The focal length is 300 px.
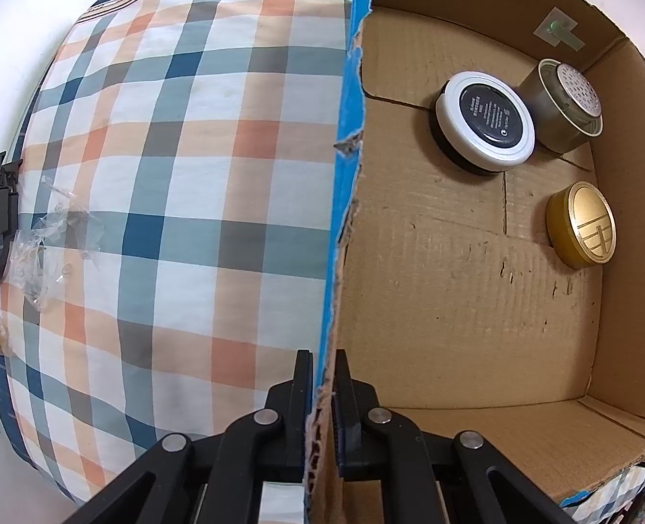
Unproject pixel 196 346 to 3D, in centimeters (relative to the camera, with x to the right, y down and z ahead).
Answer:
(-8.1, 5.4, 17.2)

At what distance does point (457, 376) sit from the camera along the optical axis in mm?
165

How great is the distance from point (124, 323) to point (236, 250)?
0.099m

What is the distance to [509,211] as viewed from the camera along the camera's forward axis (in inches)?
7.05

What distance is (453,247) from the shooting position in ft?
0.566

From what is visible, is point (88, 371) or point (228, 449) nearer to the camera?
point (228, 449)

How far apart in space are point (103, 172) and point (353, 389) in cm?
23.1

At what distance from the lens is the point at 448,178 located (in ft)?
0.585

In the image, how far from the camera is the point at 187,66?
186mm

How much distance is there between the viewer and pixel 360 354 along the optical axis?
0.166m

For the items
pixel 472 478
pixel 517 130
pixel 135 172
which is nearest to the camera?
pixel 472 478

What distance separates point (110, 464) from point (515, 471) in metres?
0.290

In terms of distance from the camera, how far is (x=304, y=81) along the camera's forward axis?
18.6 cm

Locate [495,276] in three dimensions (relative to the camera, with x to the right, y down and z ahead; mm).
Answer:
(114, 8, 171)

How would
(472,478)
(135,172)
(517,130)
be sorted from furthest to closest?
1. (135,172)
2. (517,130)
3. (472,478)

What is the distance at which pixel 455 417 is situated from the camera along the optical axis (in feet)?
0.500

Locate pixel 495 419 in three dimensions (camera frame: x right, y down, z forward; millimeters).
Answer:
(111, 99, 146)

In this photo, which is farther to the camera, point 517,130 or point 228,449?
point 517,130

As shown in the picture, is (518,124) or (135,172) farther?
(135,172)

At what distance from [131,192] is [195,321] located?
0.343 ft

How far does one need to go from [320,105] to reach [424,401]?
0.207 metres

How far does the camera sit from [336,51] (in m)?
0.188

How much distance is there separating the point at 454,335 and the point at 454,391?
0.125 ft
